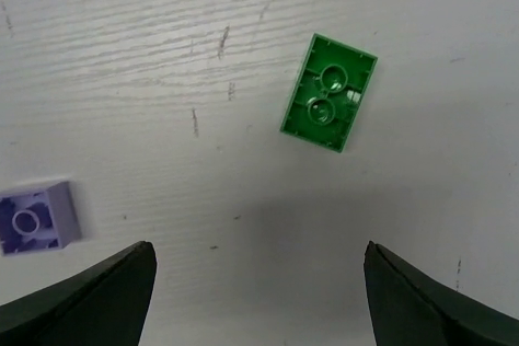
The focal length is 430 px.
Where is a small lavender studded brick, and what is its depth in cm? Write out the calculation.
Location: (34, 218)
Edges: (28, 187), (39, 250)
Size in pixels = sqrt((39 - 28)^2 + (250 - 187)^2) = 64 px
True size ≈ 3.2 cm
Depth = focal length * true size / size in pixels = 430 * 3.2 / 64 = 21.5 cm
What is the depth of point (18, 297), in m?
0.247
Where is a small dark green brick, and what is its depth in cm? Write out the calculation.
Location: (336, 70)
Edges: (311, 141), (345, 46)
Size in pixels = sqrt((345 - 311)^2 + (141 - 46)^2) = 101 px
True size ≈ 4.7 cm
Depth = focal length * true size / size in pixels = 430 * 4.7 / 101 = 20.0 cm
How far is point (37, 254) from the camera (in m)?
0.241
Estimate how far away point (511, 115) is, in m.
0.229
